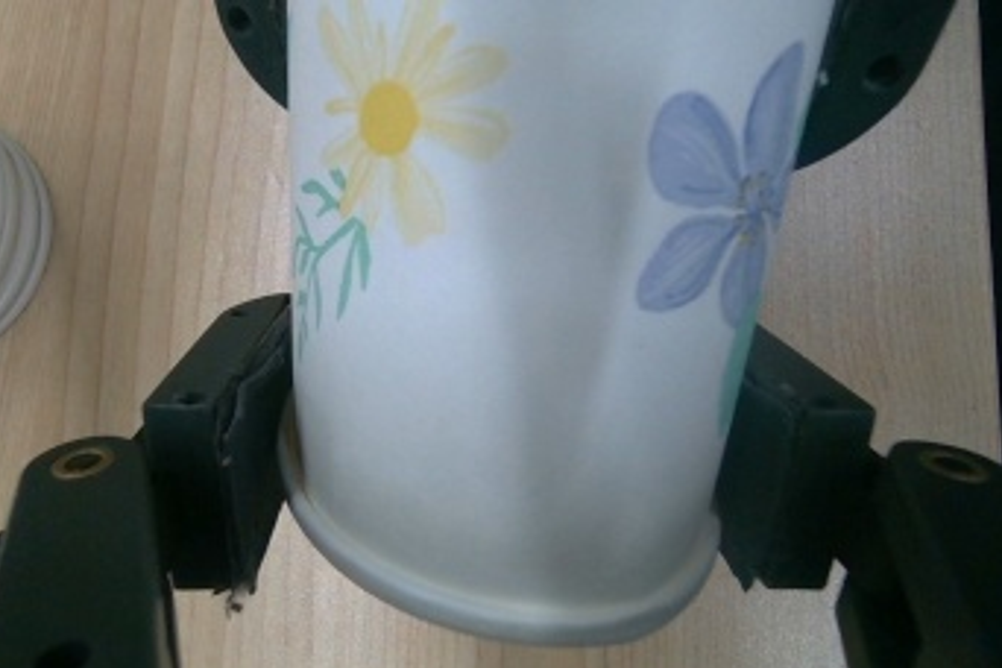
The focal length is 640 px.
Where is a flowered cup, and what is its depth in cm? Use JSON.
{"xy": [546, 147], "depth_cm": 4.7}
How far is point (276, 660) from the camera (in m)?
0.16
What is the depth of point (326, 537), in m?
0.07
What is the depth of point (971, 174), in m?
0.15
